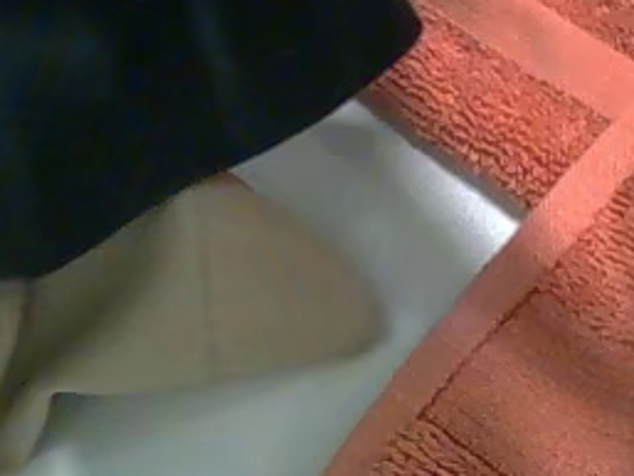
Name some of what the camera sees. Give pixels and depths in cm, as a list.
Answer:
- beige cloth [117, 316]: 18.0 cm

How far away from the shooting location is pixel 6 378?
185 millimetres

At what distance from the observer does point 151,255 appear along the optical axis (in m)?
0.179

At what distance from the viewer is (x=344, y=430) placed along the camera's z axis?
0.578 feet

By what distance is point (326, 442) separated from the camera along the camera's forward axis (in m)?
0.175

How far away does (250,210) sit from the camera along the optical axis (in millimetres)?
184

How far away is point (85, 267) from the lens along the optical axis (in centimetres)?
18.2

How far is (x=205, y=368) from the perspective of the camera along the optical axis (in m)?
0.182

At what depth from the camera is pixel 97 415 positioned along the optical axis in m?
0.190
